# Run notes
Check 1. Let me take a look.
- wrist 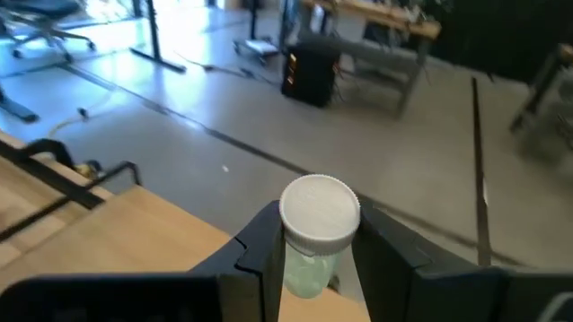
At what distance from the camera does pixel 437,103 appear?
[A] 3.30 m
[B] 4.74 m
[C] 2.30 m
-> [A]
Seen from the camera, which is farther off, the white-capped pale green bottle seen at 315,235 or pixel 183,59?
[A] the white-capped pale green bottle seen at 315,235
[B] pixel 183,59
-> [B]
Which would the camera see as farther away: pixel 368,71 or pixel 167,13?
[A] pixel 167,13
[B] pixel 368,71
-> [A]
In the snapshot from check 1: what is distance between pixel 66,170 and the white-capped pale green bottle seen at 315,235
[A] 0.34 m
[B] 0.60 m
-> [B]
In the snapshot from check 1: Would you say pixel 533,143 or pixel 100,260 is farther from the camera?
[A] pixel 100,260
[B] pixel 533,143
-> [B]
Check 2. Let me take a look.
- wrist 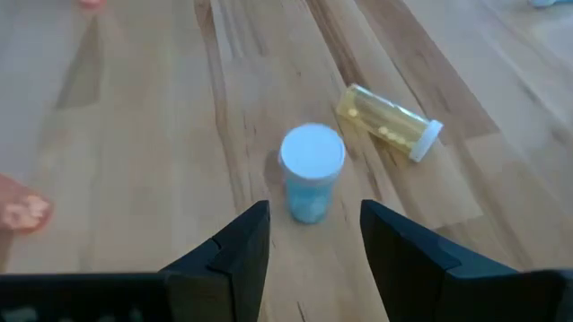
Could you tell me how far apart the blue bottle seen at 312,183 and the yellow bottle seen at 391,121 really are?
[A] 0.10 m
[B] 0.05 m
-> [A]
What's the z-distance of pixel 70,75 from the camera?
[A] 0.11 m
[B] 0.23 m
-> [B]
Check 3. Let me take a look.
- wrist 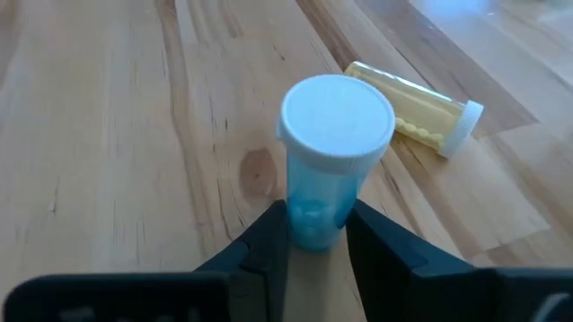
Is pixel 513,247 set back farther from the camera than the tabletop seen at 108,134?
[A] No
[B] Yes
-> [A]
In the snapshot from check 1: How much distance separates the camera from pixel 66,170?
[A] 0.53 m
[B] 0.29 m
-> [A]
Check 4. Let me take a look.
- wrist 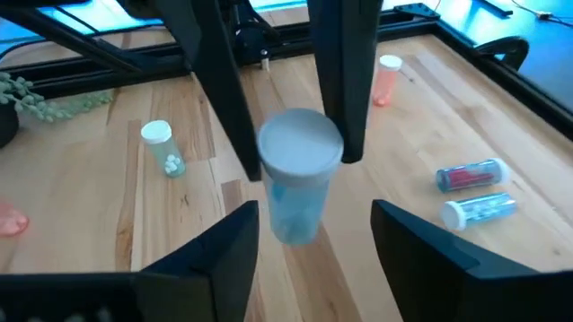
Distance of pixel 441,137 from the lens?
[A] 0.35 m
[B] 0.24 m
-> [A]
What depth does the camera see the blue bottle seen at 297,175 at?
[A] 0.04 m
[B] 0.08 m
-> [B]
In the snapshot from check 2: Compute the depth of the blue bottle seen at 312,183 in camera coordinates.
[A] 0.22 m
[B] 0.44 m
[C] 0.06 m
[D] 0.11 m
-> [D]
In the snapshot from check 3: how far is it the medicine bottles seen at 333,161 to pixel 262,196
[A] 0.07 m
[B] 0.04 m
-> [A]
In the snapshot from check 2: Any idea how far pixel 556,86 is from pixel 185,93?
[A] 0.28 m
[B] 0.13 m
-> [A]
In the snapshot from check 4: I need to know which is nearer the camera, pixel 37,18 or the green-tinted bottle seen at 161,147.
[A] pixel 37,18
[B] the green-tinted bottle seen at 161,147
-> [B]
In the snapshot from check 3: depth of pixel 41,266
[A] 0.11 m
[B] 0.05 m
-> [A]
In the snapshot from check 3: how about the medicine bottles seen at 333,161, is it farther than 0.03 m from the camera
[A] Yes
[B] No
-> [A]
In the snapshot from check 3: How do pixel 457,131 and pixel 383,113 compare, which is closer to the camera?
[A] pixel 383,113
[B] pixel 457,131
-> [A]
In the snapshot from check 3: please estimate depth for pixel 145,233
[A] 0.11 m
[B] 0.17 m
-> [A]
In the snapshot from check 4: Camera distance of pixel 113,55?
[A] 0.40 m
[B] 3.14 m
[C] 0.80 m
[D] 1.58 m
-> [A]
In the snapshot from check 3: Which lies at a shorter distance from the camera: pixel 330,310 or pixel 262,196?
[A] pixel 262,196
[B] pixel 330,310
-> [B]
